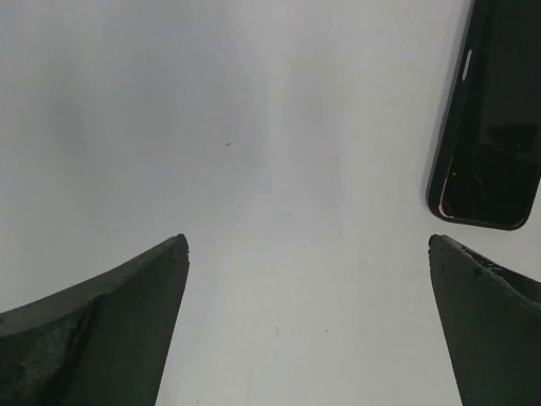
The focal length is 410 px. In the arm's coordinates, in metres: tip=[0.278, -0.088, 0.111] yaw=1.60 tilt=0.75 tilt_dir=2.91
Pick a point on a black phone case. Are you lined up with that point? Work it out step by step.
Black phone case: pixel (475, 21)
Spot straight below the gripper: (269, 199)
Offset right in the image ≈ 0.128 m
Offset up in the image ≈ 0.105 m
Image right, in the arm's axes = (cos(yaw), sin(yaw)) = (cos(1.60), sin(1.60)) = (-0.029, 1.000)
Image up, in the arm's axes = (-sin(yaw), cos(yaw)) = (-1.000, -0.029)
Move = offset right * image right + offset up * image up = 0.128 * (-0.029, 1.000) + 0.105 * (-1.000, -0.029) = (-0.109, 0.125) m
New position = tip + move = (0.278, -0.088) + (-0.109, 0.125) = (0.169, 0.037) m
Distance to move = sqrt((-0.109)^2 + 0.125^2) = 0.166 m
Lined up (within 0.02 m)? 0.166 >= 0.02, so no
